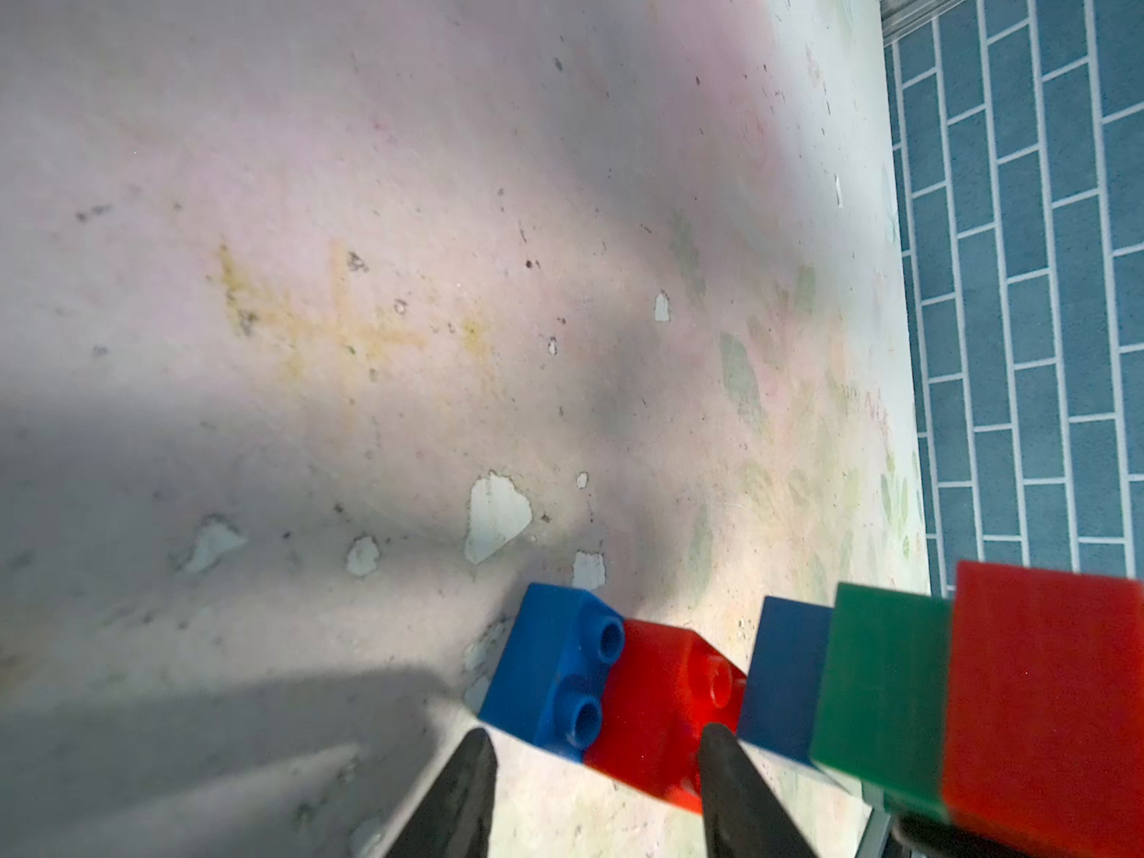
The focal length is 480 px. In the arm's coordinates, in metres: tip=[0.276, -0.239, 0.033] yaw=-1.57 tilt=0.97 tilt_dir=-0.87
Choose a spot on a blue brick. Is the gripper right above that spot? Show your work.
Blue brick: at (563, 648)
Where the gripper would land: (580, 726)
Gap right in the image ≈ -0.002 m
Gap up in the image ≈ 0.014 m
Image right, in the arm's axes = (cos(yaw), sin(yaw)) = (cos(-1.57), sin(-1.57)) = (0.001, -1.000)
Image up, in the arm's axes = (-sin(yaw), cos(yaw)) = (1.000, 0.001)
Move = gap right × image right + gap up × image up = -0.002 × (0.001, -1.000) + 0.014 × (1.000, 0.001) = (0.014, 0.002) m
New position = tip + move = (0.276, -0.239) + (0.014, 0.002) = (0.290, -0.237) m
Length of the move = √(0.014² + 0.002²) = 0.014 m
Lined up (within 0.02 m)? 0.014 < 0.02, so yes
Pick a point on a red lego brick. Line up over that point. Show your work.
Red lego brick: at (673, 689)
Where the gripper would land: (580, 726)
Gap right in the image ≈ 0.013 m
Gap up in the image ≈ 0.006 m
Image right, in the arm's axes = (cos(yaw), sin(yaw)) = (cos(-1.57), sin(-1.57)) = (0.001, -1.000)
Image up, in the arm's axes = (-sin(yaw), cos(yaw)) = (1.000, 0.001)
Move = gap right × image right + gap up × image up = 0.013 × (0.001, -1.000) + 0.006 × (1.000, 0.001) = (0.006, -0.013) m
New position = tip + move = (0.276, -0.239) + (0.006, -0.013) = (0.282, -0.252) m
Length of the move = √(0.006² + (-0.013)²) = 0.014 m
Lined up before moving (within 0.02 m)? 0.014 < 0.02, so yes
